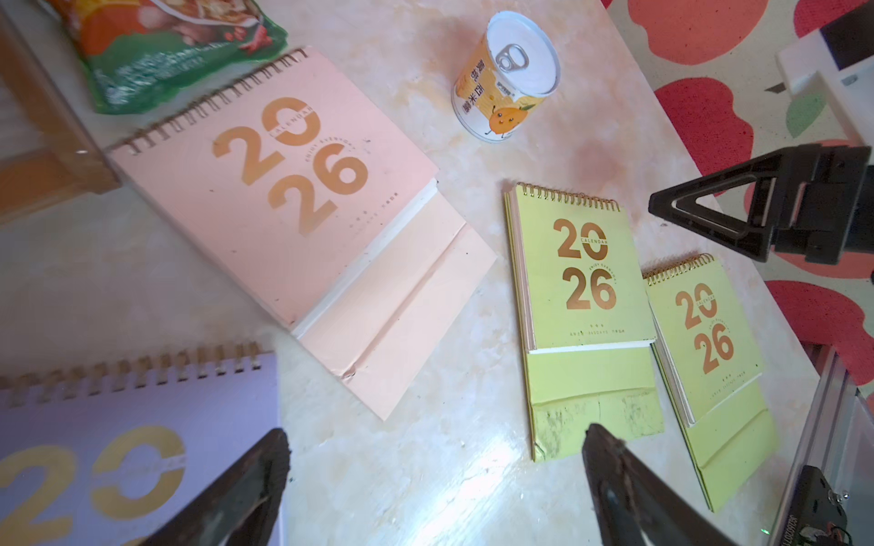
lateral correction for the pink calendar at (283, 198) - Left
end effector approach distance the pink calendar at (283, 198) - 5.2 inches
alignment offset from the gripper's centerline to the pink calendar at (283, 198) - 3.7 inches to the left, 1.4 inches up
